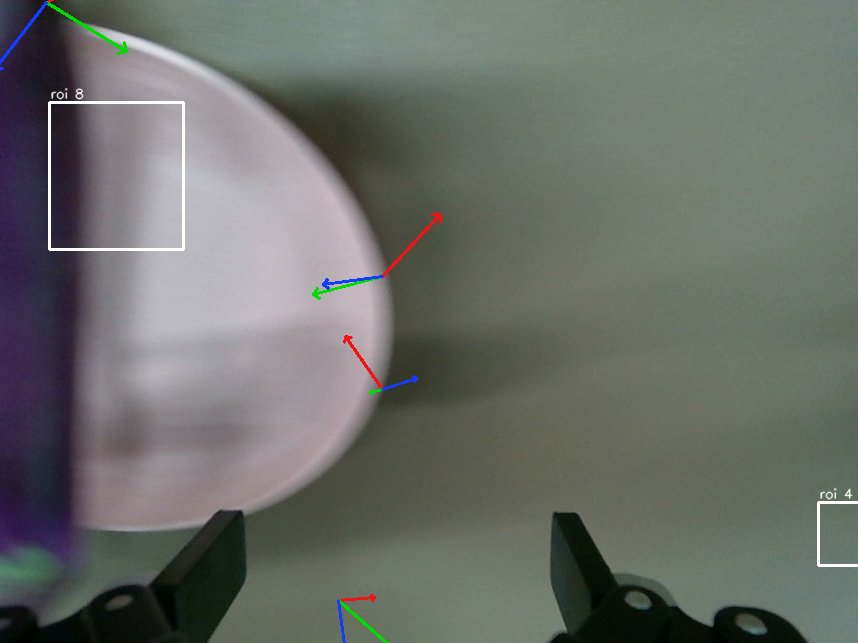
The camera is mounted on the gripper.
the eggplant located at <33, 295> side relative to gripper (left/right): left
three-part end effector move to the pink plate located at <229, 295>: left 71 mm / up 71 mm / forward 49 mm
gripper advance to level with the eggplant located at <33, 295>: 8 mm
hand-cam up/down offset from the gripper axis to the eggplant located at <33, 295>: up 72 mm
